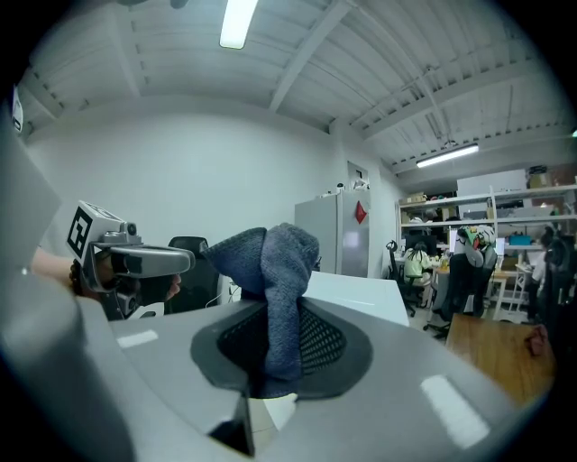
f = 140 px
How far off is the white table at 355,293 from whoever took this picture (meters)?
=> 0.36 meters
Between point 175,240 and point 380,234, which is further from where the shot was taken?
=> Point 380,234
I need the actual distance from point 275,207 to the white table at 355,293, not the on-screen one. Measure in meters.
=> 1.15 meters
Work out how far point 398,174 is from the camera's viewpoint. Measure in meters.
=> 2.80 meters
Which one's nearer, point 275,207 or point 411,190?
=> Point 275,207
